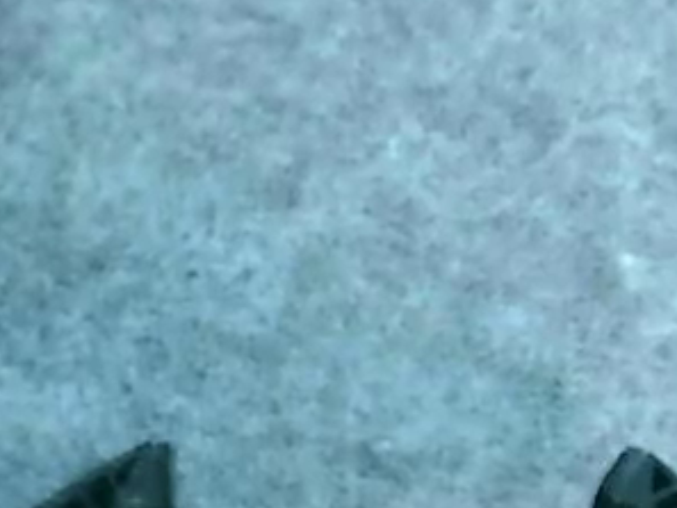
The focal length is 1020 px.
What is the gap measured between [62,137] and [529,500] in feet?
0.232

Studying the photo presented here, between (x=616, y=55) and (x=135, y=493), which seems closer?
(x=135, y=493)

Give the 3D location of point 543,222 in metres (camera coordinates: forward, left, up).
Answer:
(0.127, -0.025, 0.004)

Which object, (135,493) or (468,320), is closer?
(135,493)

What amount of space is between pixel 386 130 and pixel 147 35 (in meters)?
0.031

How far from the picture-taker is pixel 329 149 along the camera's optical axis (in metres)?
0.123

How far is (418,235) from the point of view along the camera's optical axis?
0.409 feet

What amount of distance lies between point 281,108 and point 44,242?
1.27 inches

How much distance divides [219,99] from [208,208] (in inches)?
0.51

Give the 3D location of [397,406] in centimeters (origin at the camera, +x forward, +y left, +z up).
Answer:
(12.4, -0.7, -1.8)

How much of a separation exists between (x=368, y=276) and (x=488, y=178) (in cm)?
1.9

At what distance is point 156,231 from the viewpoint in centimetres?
12.0

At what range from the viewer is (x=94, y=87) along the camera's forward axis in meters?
0.119

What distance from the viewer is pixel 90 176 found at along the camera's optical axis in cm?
11.9

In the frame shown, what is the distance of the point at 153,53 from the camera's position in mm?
120

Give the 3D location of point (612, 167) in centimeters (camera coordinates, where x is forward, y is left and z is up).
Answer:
(12.9, -3.3, 1.0)

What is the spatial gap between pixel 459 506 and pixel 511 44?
0.184ft

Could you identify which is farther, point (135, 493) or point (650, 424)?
point (650, 424)

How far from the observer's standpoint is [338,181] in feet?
0.405

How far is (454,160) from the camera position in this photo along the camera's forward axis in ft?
0.412

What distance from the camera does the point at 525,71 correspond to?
0.127m
